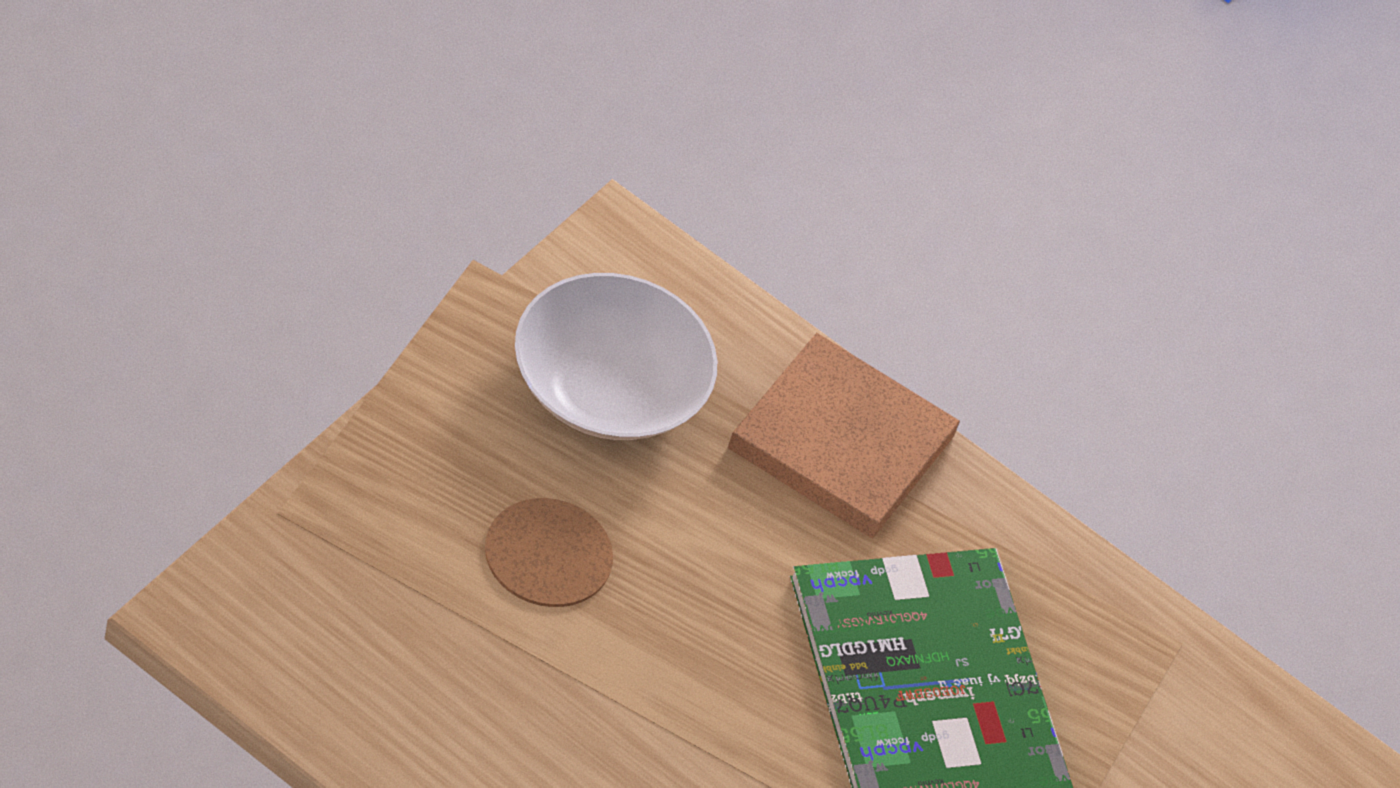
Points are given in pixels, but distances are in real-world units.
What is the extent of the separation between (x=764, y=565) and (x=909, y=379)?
131.1 cm

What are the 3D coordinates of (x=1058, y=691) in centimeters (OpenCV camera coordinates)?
(26.5, 22.0, 352.2)

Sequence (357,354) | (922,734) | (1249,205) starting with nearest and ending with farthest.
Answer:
(922,734) < (357,354) < (1249,205)

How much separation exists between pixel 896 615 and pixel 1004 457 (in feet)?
4.23

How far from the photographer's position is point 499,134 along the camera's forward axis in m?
4.93

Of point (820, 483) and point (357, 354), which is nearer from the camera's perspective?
point (820, 483)

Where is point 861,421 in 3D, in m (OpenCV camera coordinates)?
(0.123, 0.021, 3.612)

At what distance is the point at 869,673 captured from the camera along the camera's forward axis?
3.48m

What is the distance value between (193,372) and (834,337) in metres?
0.66

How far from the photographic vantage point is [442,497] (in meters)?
3.52

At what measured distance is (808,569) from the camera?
138.93 inches

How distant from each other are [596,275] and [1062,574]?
42.0 cm

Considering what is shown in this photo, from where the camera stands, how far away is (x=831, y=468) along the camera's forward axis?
3.58 metres

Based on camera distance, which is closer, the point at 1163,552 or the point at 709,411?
the point at 709,411

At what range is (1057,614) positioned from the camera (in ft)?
11.69

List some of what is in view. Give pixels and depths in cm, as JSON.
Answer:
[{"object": "box", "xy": [843, 435], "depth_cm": 360.1}]

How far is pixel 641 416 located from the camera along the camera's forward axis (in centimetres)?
359.7

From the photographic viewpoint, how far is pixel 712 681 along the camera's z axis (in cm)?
346.9
